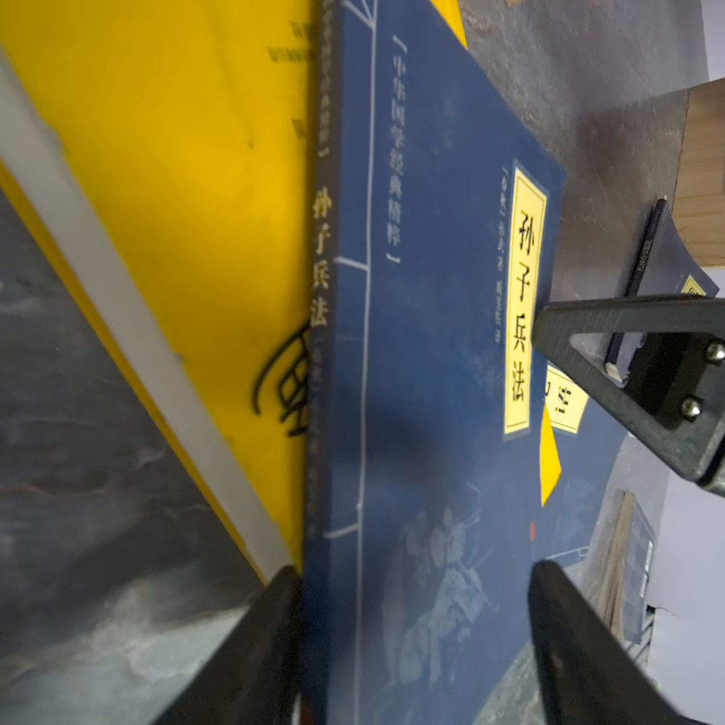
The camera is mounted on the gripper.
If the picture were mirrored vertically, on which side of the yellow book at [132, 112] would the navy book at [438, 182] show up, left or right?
Right.
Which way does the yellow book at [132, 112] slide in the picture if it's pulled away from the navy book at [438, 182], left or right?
Left.
